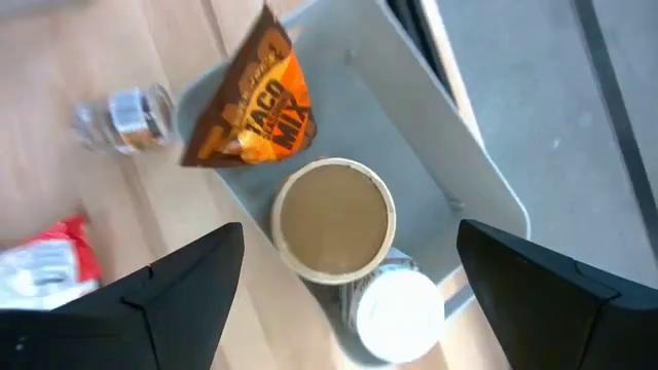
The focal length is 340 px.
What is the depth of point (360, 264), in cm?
15.7
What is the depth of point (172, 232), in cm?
25.5
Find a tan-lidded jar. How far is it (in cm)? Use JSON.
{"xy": [334, 218], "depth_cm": 15.6}
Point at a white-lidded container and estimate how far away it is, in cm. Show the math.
Position in the image: (399, 315)
Edge pixels: (359, 338), (432, 283)
Size in pixels = sqrt((432 - 359)^2 + (338 - 283)^2) = 91 px
Real size: about 4.5 cm
Depth = focal length * real size / size in pixels = 340 * 4.5 / 91 = 16.8 cm
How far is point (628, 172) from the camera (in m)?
1.296
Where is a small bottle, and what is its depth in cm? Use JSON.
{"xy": [130, 113], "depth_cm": 21.3}
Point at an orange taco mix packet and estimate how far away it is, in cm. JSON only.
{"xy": [257, 98], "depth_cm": 16.4}
